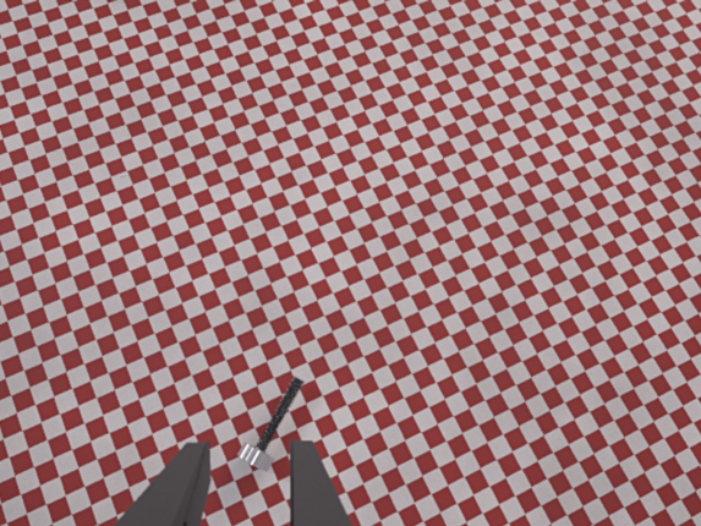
Compute the x-y correction (tool frame, no approach) needed to point the gripper at the spot at pixel (x=557, y=209). I need it in inches.
Answer: Translate 5.7 in right and 1.8 in up.
Should the gripper go up or down in the onboard camera view so it's aimed squarely at the spot at pixel (x=377, y=515)?
Answer: Go down to aim at the spot at pixel (x=377, y=515).
Give the sideways, vertical and forward/back distances from the fingertips to the spot at pixel (x=313, y=312). I need it in inches.
Answer: 0.8 in right, 0.0 in up and 4.8 in forward to reach the spot at pixel (x=313, y=312).
How far are the pincers' tips from the bolt in inches?
Answer: Around 3.8 in, I'd say.
What's the remaining forward stroke to the spot at pixel (x=557, y=209) in inches?
Answer: The spot at pixel (x=557, y=209): 5.8 in.
Would lining up on the spot at pixel (x=377, y=515) mean heading right? (Y/N)
Answer: Y
What forward distance along the gripper's pointing direction separates the fingertips from the spot at pixel (x=377, y=515) in inches?
Answer: 3.1 in ahead.
